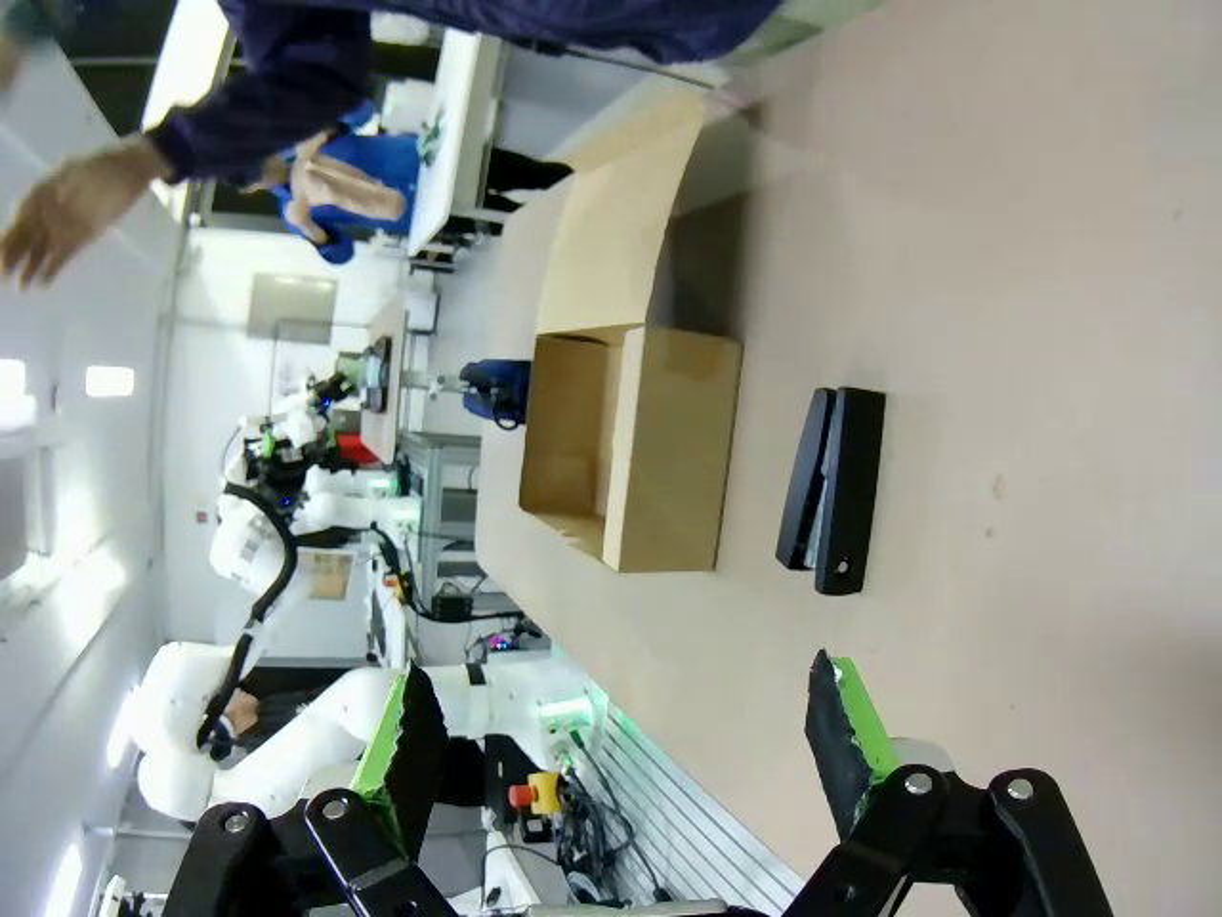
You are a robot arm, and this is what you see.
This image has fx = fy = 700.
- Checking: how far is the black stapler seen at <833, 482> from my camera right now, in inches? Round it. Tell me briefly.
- Around 15 inches.
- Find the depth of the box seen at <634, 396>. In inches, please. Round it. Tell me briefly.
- Somewhere near 19 inches.
